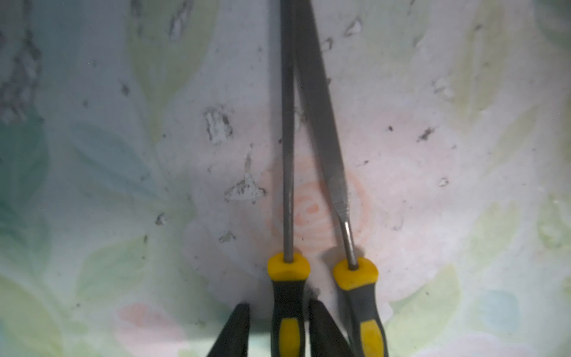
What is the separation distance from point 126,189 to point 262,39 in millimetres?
68

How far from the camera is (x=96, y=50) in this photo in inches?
2.38

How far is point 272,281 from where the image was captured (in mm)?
83

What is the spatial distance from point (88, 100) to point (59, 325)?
99mm

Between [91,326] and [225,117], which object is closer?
[225,117]

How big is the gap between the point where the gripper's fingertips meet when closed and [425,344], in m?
0.079

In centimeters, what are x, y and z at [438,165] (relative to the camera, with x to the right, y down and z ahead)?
(5.9, -0.8, 7.4)

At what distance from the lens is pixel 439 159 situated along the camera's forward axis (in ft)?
0.242

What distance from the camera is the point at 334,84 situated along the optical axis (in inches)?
2.57

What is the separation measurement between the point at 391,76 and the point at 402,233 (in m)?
0.057

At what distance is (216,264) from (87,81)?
73mm

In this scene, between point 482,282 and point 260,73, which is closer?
point 260,73

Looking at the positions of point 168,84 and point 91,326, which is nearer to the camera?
point 168,84

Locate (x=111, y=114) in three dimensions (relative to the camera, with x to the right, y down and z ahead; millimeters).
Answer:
(-56, -23, 66)

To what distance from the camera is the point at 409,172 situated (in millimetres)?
75

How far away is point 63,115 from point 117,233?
0.042 metres

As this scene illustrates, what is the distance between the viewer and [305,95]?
0.065 meters

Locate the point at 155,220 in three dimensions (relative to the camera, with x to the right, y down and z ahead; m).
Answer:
(-0.049, 0.012, 0.078)

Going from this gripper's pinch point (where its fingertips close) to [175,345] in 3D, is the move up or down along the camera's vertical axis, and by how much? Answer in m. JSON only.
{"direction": "down", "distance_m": 0.021}

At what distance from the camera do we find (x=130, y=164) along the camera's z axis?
0.233ft

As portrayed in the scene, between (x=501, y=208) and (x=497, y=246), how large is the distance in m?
0.017

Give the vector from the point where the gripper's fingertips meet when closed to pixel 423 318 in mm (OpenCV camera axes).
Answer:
(70, 9, 2)

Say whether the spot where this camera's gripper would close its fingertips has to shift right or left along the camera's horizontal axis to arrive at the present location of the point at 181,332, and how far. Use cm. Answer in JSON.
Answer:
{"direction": "left", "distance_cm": 4.7}

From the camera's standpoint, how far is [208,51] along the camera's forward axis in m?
0.061

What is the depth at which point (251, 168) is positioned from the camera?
0.073m
